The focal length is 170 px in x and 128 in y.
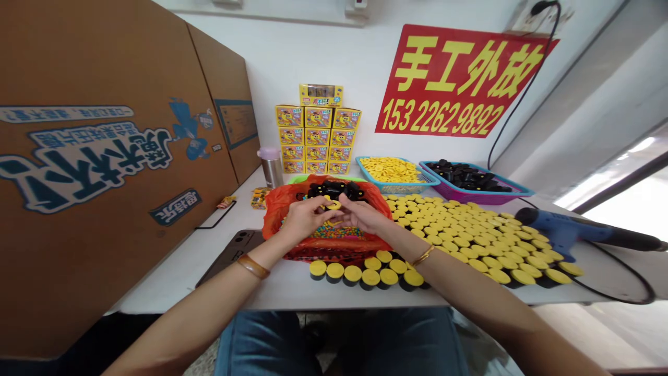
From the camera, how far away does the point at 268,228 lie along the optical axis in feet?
1.12

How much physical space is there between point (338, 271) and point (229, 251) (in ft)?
0.79

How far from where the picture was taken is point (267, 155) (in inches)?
21.74

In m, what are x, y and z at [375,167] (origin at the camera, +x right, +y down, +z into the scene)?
(0.199, -0.121, 0.704)

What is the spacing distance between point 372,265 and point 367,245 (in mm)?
58

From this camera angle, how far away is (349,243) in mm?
310

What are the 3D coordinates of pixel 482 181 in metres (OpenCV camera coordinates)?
(0.616, -0.040, 0.666)

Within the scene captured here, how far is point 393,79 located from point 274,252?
2.961ft

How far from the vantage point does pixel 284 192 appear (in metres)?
0.46

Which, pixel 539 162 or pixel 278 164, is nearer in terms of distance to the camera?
pixel 278 164

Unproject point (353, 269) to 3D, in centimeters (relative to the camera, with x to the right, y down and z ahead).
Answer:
(4.5, 20.0, 30.6)

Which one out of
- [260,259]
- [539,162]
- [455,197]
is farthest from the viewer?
[539,162]

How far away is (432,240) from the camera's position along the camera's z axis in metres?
0.39

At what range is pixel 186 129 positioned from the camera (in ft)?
1.19

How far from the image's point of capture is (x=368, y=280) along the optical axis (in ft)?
0.96

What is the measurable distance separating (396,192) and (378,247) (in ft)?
1.29

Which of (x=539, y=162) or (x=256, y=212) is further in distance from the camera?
(x=539, y=162)

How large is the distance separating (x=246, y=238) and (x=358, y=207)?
0.29 m

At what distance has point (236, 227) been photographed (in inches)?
17.43

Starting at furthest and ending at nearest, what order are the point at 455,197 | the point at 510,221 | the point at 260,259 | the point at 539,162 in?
the point at 539,162
the point at 455,197
the point at 510,221
the point at 260,259

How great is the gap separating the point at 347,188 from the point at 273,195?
0.784 ft

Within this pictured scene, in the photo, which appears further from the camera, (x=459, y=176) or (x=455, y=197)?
(x=459, y=176)

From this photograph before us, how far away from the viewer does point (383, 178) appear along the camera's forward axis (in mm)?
687
